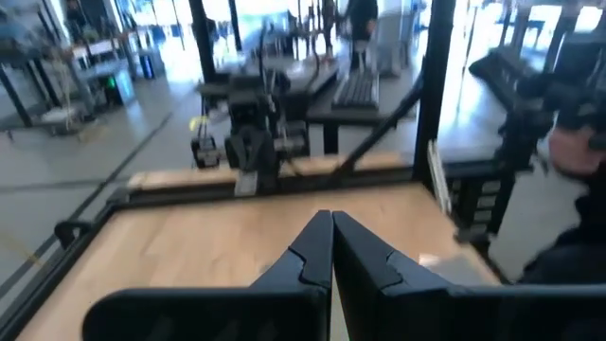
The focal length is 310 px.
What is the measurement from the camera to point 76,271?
545mm

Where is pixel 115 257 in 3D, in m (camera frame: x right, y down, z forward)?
(-0.356, 0.157, 0.571)

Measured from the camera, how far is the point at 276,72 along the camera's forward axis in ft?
2.499

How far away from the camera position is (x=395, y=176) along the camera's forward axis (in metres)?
0.748

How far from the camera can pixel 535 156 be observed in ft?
2.453

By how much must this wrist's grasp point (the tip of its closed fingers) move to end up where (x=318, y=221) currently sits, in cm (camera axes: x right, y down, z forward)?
(-0.6, -0.4, -1.3)

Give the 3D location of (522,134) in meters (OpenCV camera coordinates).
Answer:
(0.517, -0.094, 0.724)

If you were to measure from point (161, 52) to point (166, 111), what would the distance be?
3.895 feet

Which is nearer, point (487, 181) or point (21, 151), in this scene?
point (487, 181)

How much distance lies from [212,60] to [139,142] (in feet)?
8.555

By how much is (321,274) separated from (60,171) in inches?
137.68

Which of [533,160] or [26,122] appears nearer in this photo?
[533,160]

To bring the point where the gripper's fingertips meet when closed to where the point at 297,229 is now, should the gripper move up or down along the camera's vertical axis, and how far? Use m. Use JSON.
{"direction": "down", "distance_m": 0.093}

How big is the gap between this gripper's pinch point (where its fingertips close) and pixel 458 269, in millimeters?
463

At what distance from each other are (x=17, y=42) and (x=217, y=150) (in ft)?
13.572

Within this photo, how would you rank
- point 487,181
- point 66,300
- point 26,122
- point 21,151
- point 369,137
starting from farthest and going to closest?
point 26,122 > point 21,151 > point 487,181 > point 369,137 > point 66,300

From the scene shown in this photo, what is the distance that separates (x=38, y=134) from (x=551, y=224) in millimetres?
5069

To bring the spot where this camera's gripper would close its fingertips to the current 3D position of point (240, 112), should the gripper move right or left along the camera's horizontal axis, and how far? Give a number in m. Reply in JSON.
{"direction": "left", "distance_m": 0.111}

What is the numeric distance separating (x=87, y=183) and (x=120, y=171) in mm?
261

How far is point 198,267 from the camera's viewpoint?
1.767 ft

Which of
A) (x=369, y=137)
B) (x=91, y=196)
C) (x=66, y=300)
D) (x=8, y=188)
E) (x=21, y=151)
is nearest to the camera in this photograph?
(x=66, y=300)

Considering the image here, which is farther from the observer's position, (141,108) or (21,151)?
(141,108)

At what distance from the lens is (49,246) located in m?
1.876

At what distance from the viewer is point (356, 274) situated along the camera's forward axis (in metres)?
0.074

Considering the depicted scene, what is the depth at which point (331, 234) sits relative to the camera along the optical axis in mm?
86

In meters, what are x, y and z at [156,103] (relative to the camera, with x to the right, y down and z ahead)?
(-2.150, -1.008, 4.406)

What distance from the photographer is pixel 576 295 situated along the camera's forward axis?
3.6 centimetres
